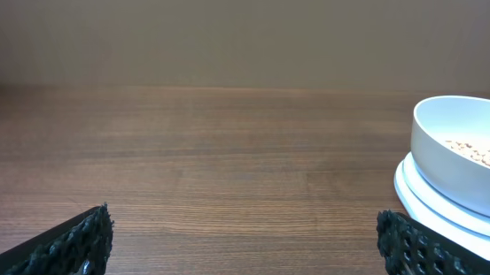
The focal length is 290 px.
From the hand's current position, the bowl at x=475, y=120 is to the right.
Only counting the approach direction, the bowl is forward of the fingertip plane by 254 millimeters.
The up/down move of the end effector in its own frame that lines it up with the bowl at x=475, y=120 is 83 millimeters down.
